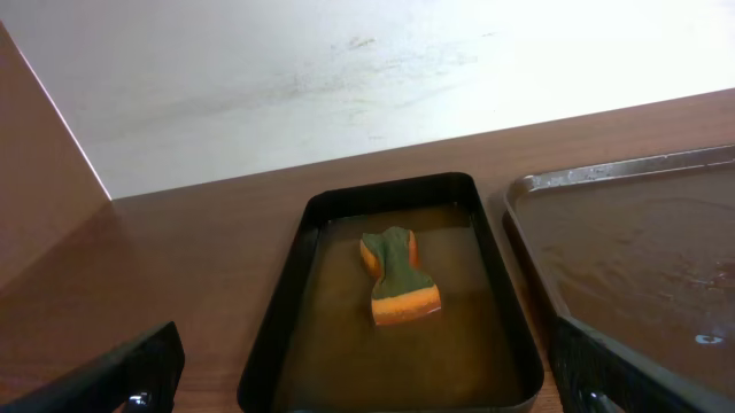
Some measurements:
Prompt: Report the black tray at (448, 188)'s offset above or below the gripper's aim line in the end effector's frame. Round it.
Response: Shift 4 inches down.

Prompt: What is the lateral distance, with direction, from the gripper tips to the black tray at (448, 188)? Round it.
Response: Something like 4 inches right.

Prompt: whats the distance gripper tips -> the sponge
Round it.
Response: Estimated at 8 inches.

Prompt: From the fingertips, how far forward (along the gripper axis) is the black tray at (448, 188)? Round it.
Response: 13 inches ahead.

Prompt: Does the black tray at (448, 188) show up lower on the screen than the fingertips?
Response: No.

